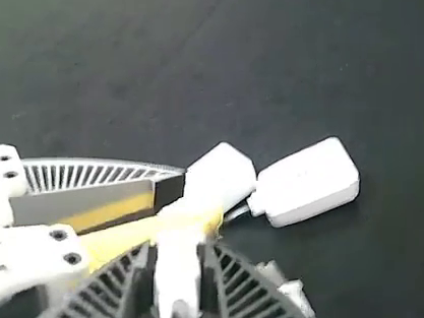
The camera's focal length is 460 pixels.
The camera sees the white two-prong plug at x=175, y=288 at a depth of 11.1 cm.
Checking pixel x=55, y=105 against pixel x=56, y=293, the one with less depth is pixel x=56, y=293.
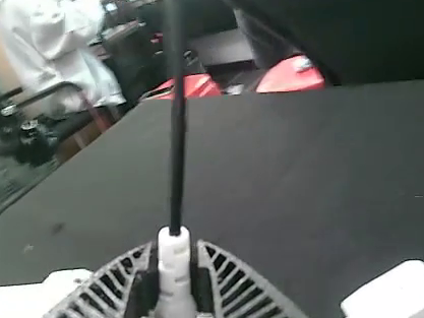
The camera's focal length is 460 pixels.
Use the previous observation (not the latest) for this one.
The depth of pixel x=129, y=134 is 31.1 cm.
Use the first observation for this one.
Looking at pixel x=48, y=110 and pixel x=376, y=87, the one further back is pixel x=48, y=110.
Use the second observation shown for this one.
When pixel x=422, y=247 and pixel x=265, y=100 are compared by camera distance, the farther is pixel x=265, y=100.
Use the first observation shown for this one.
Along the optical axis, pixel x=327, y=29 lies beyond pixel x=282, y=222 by 7.7 cm.
